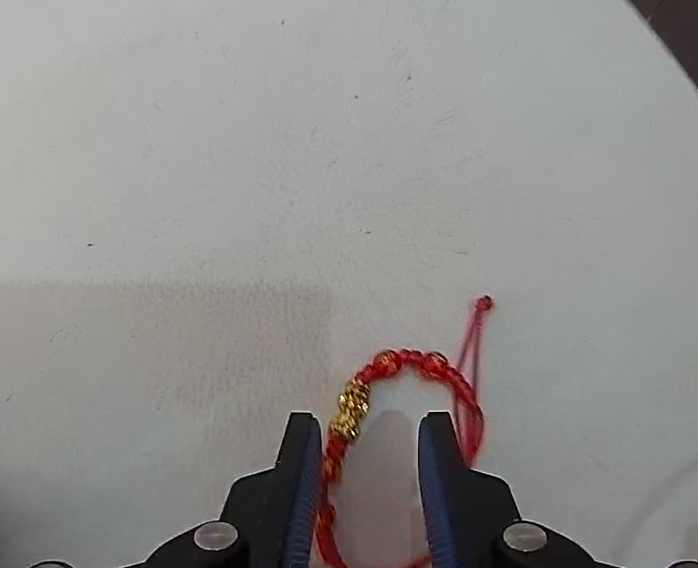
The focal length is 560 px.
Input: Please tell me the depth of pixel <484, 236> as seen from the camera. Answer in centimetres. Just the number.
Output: 15.6
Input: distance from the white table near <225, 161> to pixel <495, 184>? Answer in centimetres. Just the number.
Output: 7.9
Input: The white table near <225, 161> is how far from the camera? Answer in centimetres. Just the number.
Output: 15.6
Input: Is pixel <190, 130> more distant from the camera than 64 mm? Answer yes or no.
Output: yes
